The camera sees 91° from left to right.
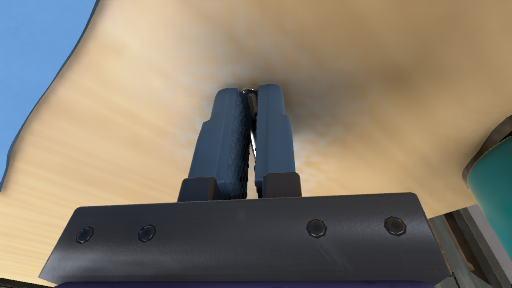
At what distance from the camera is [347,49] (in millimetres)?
103

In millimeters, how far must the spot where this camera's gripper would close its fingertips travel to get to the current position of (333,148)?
52

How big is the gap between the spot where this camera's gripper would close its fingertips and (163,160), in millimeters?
69

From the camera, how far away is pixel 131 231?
0.221 feet

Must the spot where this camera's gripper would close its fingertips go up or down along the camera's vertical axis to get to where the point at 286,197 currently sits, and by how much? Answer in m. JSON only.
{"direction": "down", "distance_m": 0.029}

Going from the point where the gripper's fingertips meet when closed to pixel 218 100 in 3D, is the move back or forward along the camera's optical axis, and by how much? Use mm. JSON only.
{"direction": "back", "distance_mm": 19}

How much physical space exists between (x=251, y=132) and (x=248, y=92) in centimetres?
2.5

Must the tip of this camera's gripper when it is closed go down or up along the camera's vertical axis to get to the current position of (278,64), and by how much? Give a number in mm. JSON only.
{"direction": "up", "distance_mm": 20}

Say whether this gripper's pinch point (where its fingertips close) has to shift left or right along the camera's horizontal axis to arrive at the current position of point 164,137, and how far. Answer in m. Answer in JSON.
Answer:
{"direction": "left", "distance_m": 0.050}

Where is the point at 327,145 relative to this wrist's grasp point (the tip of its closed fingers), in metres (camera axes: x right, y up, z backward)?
(0.042, -0.015, -0.015)

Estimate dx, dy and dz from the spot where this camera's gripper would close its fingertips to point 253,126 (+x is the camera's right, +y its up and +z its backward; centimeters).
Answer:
(0.0, -0.5, -0.2)

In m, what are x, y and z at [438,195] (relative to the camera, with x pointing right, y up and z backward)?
(0.129, -0.036, -0.181)

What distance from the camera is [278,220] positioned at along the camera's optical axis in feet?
0.209

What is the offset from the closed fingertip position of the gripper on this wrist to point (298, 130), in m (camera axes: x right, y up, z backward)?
(0.024, -0.007, -0.007)

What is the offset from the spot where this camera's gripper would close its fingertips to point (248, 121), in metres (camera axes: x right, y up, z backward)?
(-0.003, -0.003, 0.000)

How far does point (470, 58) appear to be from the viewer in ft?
0.343

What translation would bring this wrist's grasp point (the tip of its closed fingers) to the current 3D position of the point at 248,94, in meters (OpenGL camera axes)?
(-0.002, 0.009, 0.013)

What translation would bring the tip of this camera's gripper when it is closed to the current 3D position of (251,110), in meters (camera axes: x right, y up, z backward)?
(-0.001, 0.002, 0.005)
